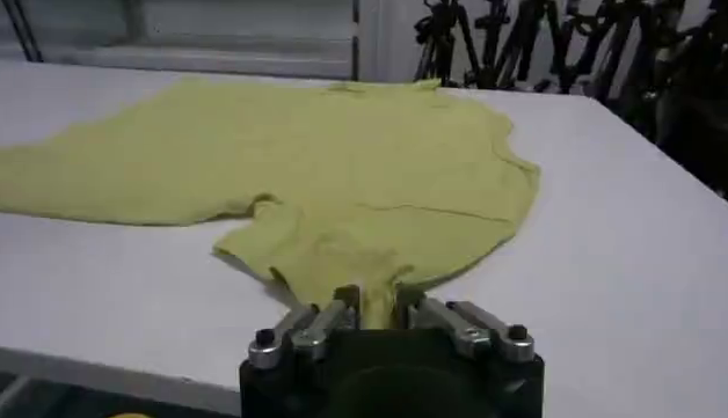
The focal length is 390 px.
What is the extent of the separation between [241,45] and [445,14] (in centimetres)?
67.3

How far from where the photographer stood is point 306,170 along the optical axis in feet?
1.225

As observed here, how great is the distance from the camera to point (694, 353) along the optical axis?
190 millimetres

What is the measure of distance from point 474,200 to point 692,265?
0.150m

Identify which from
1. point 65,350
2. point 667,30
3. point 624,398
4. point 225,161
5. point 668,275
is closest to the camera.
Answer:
point 624,398

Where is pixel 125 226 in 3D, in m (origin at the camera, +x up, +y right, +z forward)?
(-0.014, -0.189, 0.305)

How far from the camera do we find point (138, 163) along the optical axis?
0.392 m

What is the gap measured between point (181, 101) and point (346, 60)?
607 millimetres

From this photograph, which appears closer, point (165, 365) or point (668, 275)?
point (165, 365)

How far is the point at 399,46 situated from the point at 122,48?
99.8 cm

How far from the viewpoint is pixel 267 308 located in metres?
0.223

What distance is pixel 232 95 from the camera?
59.6 cm

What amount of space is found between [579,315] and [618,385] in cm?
4.3

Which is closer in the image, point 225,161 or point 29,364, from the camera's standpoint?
point 29,364

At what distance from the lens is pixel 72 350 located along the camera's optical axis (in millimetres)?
201

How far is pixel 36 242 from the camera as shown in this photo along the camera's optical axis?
288mm

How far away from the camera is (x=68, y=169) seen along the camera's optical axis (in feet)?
1.244

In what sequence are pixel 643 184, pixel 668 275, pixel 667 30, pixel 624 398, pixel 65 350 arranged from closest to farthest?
pixel 624 398 < pixel 65 350 < pixel 668 275 < pixel 643 184 < pixel 667 30

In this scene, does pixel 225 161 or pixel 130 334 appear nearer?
pixel 130 334

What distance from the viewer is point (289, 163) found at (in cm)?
38.7

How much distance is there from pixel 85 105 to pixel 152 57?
0.735 metres

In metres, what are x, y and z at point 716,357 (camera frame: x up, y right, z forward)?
(-0.074, 0.177, 0.188)

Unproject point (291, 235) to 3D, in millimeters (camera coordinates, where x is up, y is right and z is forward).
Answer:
(-19, -52, 277)
